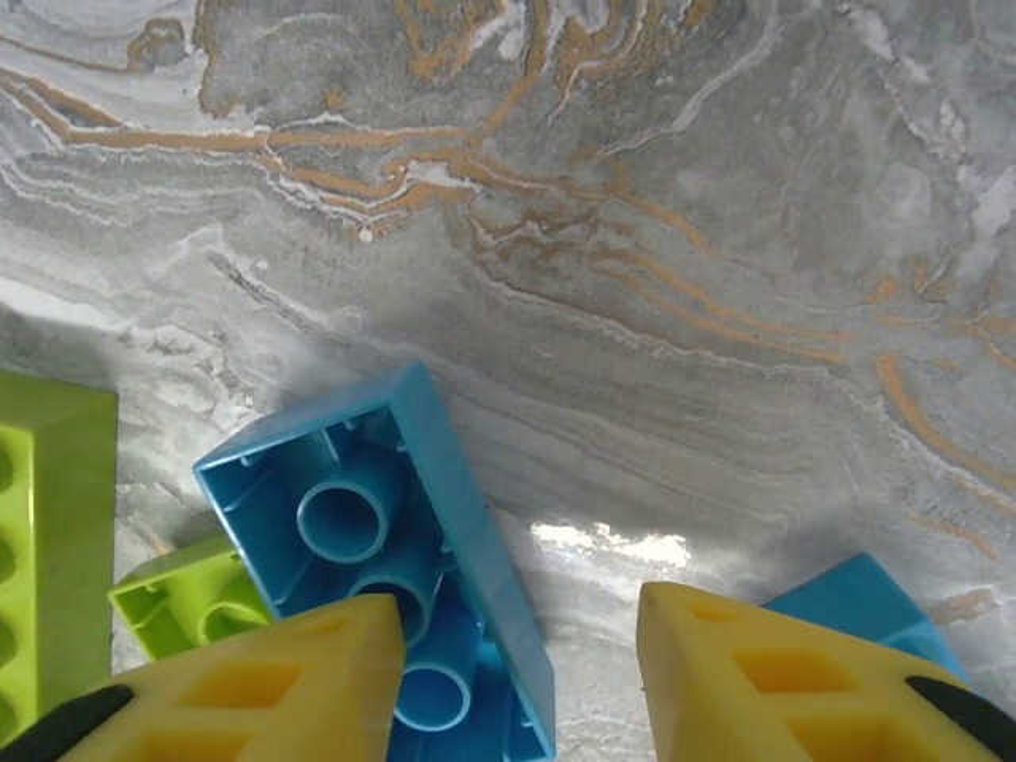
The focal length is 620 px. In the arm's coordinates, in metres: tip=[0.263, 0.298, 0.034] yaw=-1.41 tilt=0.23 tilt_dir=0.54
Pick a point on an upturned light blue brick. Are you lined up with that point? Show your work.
Upturned light blue brick: pixel (381, 542)
Where the gripper would land: (518, 605)
Offset right in the image ≈ -0.018 m
Offset up in the image ≈ 0.015 m
Image right, in the arm's axes = (cos(yaw), sin(yaw)) = (cos(-1.41), sin(-1.41)) = (0.160, -0.987)
Image up, in the arm's axes = (-sin(yaw), cos(yaw)) = (0.987, 0.160)
Move = offset right × image right + offset up × image up = -0.018 × (0.160, -0.987) + 0.015 × (0.987, 0.160) = (0.012, 0.020) m
Goal = tip + move = (0.263, 0.298) + (0.012, 0.020) = (0.275, 0.318) m
Distance to move = √(0.012² + 0.020²) = 0.023 m
Lined up (within 0.02 m)? 0.023 ≥ 0.02, so no
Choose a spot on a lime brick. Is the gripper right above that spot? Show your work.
Lime brick: pixel (54, 542)
Where the gripper would land: (518, 605)
Offset right in the image ≈ -0.075 m
Offset up in the image ≈ 0.009 m
Image right, in the arm's axes = (cos(yaw), sin(yaw)) = (cos(-1.41), sin(-1.41)) = (0.160, -0.987)
Image up, in the arm's axes = (-sin(yaw), cos(yaw)) = (0.987, 0.160)
Move = offset right × image right + offset up × image up = -0.075 × (0.160, -0.987) + 0.009 × (0.987, 0.160) = (-0.003, 0.075) m
Goal = tip + move = (0.263, 0.298) + (-0.003, 0.075) = (0.260, 0.373) m
Distance to move = √((-0.003)² + 0.075²) = 0.075 m
Lined up (within 0.02 m)? 0.075 ≥ 0.02, so no
